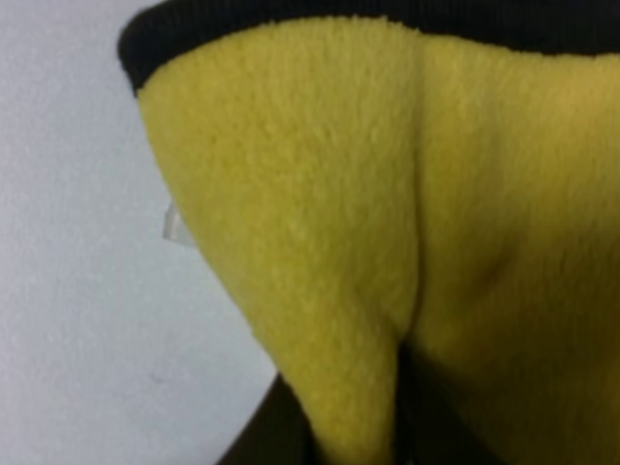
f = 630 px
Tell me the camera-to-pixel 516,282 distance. 114 millimeters
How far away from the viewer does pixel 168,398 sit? 124 millimeters
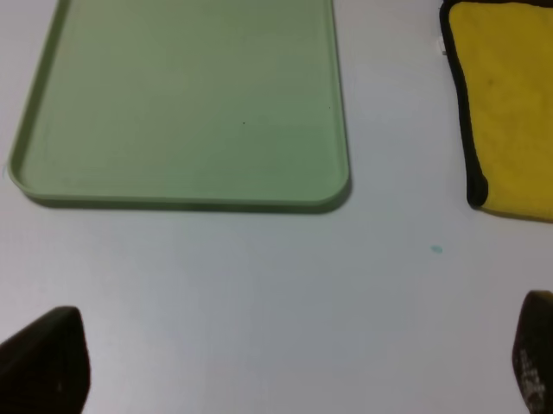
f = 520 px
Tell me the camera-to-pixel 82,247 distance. 381 millimeters
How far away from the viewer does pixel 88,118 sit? 443 millimeters
